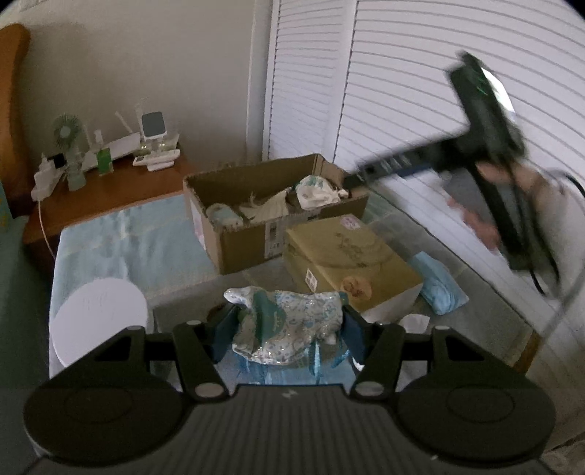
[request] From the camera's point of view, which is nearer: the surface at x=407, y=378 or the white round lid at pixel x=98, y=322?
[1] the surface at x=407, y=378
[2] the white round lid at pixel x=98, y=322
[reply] 2
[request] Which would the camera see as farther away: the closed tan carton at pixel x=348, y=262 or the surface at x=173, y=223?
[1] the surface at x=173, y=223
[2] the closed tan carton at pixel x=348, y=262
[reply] 1
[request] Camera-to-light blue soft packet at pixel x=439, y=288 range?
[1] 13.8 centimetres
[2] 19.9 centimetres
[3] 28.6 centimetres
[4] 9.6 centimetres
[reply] 3
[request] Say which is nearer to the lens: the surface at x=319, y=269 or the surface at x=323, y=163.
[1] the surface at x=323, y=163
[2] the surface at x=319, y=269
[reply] 2
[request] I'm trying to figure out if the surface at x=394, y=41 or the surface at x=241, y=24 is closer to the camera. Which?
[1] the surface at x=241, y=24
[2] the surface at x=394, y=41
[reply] 2
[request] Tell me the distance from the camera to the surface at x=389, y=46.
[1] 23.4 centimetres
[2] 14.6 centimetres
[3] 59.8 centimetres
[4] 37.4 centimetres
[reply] 4
